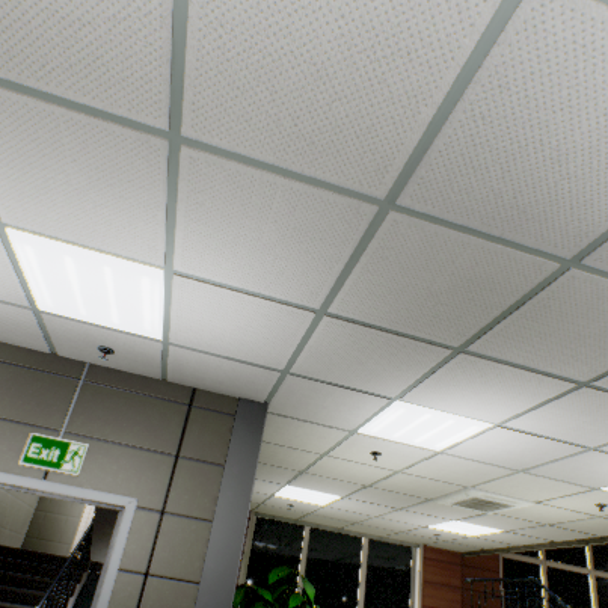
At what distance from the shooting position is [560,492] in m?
5.73

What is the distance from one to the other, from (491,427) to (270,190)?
10.6 ft

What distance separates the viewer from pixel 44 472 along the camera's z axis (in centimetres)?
379

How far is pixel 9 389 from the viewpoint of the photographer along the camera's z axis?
407 cm

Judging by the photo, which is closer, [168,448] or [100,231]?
[100,231]

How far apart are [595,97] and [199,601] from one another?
13.2 feet

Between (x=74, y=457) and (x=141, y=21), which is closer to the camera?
(x=141, y=21)

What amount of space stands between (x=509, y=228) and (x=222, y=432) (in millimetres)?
3067

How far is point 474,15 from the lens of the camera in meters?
1.70

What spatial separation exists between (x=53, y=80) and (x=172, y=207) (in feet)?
2.41

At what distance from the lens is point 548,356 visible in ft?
10.7

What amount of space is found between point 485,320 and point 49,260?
9.11 ft

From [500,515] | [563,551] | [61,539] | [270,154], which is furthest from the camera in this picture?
[563,551]

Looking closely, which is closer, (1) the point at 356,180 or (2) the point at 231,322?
(1) the point at 356,180

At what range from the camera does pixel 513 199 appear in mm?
2256

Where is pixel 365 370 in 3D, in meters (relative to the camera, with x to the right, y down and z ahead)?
(0.48, 0.55, 3.77)

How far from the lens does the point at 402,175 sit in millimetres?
2244

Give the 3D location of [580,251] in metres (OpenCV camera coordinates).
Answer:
(1.35, -0.23, 2.47)

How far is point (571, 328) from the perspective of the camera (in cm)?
297

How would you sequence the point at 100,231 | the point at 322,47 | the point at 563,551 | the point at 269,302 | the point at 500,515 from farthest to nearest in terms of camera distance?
the point at 563,551
the point at 500,515
the point at 269,302
the point at 100,231
the point at 322,47

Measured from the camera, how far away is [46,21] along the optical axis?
189 cm

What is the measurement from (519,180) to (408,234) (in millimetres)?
549

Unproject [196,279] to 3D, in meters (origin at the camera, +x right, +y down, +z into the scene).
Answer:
(-0.68, -0.13, 3.09)
